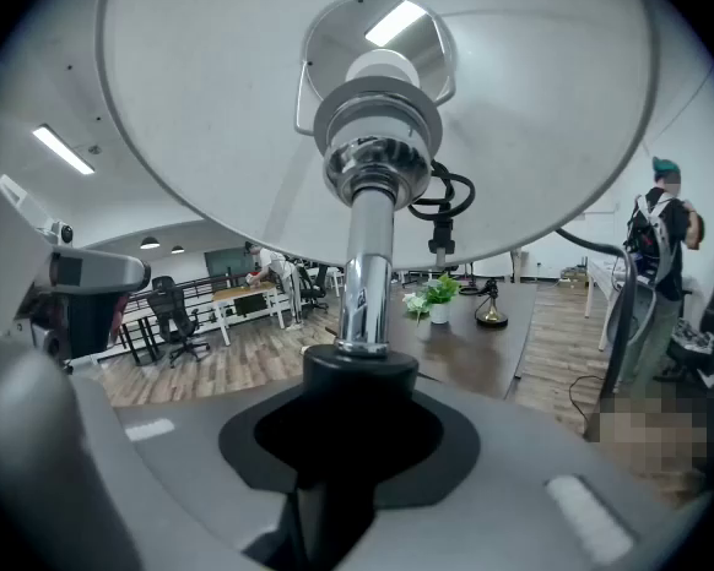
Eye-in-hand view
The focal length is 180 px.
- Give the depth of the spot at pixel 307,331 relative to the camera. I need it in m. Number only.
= 2.623
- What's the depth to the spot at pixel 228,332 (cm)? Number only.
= 280.2
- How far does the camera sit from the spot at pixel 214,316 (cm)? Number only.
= 309.9
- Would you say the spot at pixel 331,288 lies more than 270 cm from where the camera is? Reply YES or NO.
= YES
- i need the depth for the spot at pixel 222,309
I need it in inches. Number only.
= 115.8
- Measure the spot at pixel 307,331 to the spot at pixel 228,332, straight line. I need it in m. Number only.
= 1.515
